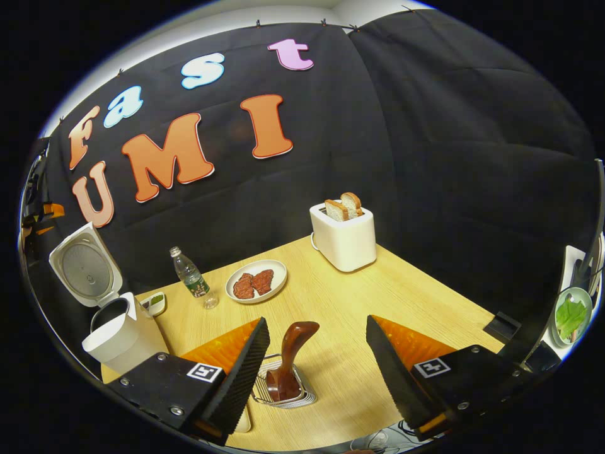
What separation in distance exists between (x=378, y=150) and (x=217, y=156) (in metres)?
0.694

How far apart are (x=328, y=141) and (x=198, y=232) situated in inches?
26.92

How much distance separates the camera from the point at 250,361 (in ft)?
0.293

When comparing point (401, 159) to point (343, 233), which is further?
point (401, 159)

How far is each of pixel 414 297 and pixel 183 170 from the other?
33.84 inches

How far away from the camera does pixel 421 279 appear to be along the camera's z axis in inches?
16.47

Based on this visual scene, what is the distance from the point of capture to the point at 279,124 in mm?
697

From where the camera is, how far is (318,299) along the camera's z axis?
1.519 feet

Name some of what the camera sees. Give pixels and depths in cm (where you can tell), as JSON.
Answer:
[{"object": "wooden spoon", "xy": [289, 360], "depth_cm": 19.1}, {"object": "chopstick holder", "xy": [286, 396]}, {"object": "rice cooker", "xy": [119, 337]}]

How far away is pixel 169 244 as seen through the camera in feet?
2.354

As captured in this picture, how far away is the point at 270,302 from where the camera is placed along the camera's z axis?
493 millimetres

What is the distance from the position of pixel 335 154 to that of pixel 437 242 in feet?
2.062

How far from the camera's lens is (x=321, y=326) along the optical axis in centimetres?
37.8

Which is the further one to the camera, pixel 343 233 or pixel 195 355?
pixel 343 233

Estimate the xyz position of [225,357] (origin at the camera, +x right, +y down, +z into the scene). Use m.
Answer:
(-0.043, 0.080, 0.082)

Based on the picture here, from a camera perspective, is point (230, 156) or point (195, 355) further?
point (230, 156)

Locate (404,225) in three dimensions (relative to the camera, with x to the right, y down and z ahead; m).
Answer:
(0.499, -0.011, 0.904)

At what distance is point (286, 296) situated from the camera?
0.505 m
